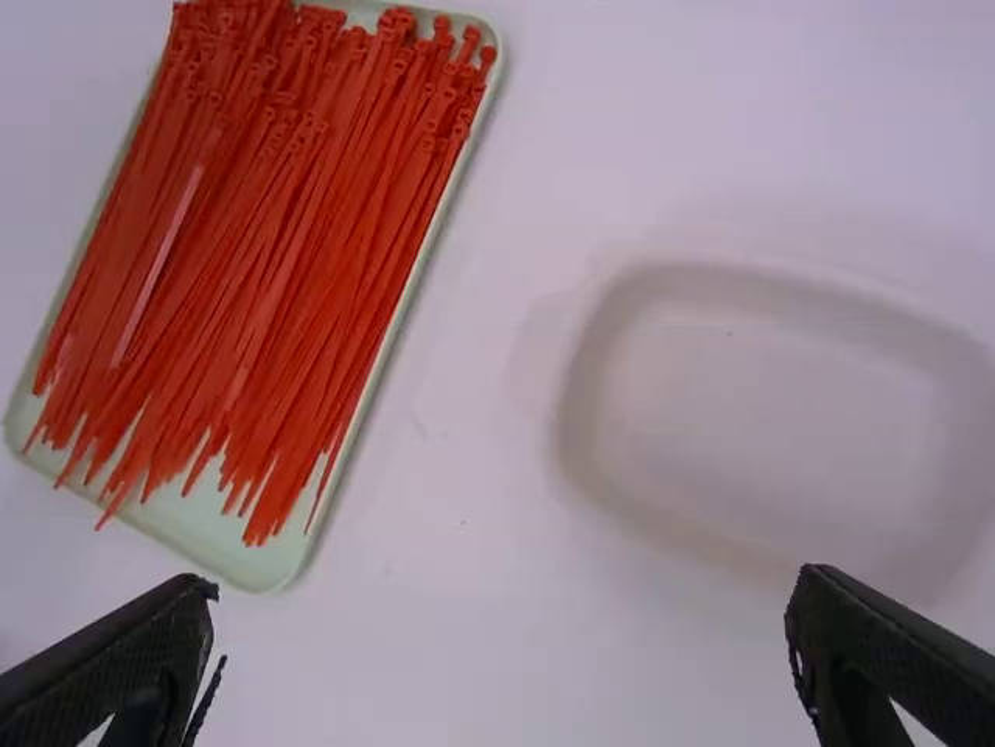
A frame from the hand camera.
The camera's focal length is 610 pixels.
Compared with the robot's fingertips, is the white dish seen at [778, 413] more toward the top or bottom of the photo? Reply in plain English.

The white dish seen at [778, 413] is closer to the top edge than the robot's fingertips.

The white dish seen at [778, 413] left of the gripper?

No.

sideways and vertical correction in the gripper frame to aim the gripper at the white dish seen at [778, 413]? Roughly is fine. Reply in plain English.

The alignment correction needed for the white dish seen at [778, 413] in the gripper's own frame is 13 cm to the right and 7 cm down.

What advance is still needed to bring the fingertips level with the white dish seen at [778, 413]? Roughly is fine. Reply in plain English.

Moving straight along its axis, the tool tip reaches the level of the white dish seen at [778, 413] after 19 cm.

